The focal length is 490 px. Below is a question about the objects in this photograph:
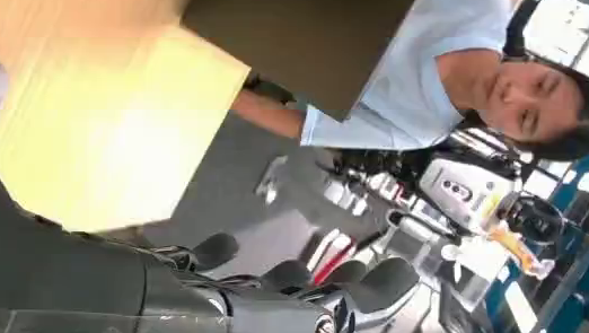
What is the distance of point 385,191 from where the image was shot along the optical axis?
2.332 metres

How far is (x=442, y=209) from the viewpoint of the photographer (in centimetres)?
212.0

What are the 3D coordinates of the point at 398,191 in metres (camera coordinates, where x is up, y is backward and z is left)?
(-0.115, -2.297, -0.490)

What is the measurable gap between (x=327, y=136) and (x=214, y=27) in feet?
2.087

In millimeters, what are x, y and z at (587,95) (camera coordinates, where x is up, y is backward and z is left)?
(123, -830, -506)

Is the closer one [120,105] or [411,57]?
[120,105]

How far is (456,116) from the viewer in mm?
1005

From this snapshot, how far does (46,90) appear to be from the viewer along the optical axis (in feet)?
1.406

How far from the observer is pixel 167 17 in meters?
0.517

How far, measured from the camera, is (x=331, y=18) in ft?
1.327

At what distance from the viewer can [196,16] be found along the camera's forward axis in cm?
47.3

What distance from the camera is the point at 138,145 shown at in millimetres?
599

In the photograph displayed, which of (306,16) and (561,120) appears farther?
(561,120)

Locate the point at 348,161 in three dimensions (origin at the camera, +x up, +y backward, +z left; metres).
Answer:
(0.024, -2.408, -0.264)

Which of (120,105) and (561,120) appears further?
(561,120)

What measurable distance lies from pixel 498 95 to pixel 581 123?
14.5 centimetres

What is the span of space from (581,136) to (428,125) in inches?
11.26

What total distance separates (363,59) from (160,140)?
1.135ft

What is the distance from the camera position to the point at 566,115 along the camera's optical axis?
0.838 metres

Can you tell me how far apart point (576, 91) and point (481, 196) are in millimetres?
1278

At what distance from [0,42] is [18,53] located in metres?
0.019
